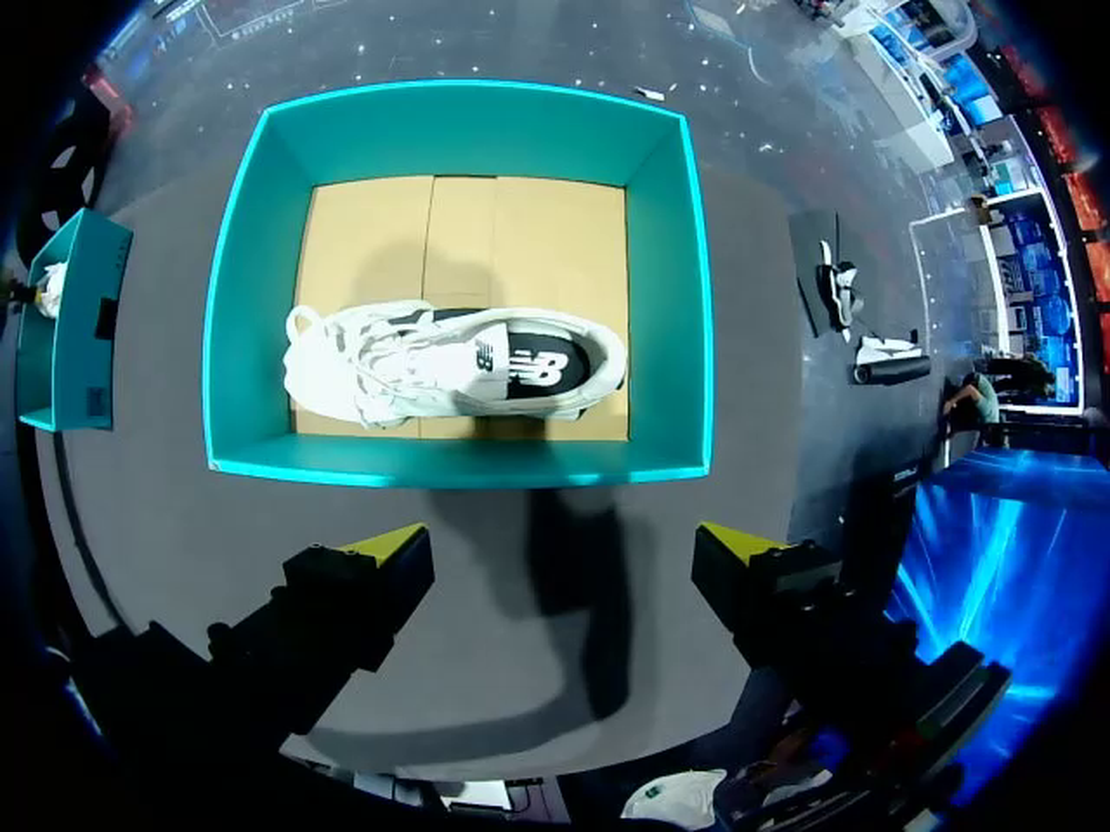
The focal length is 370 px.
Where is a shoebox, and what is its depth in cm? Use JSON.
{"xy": [460, 195], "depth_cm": 32.9}
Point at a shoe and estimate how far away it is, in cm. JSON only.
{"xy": [378, 364], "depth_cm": 24.6}
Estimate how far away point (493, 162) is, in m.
0.308
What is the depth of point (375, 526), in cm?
32.9
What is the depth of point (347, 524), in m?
0.322
